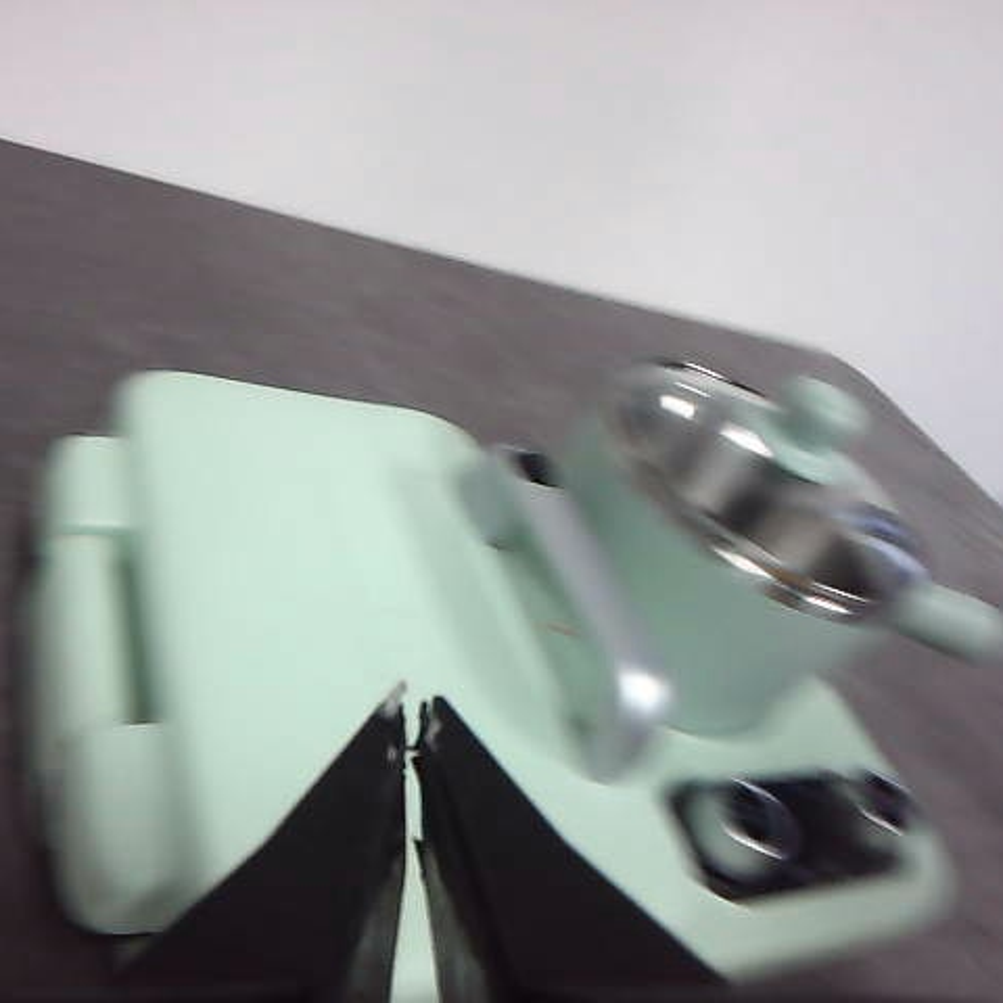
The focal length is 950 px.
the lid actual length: 0.145 meters
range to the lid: 0.388 meters
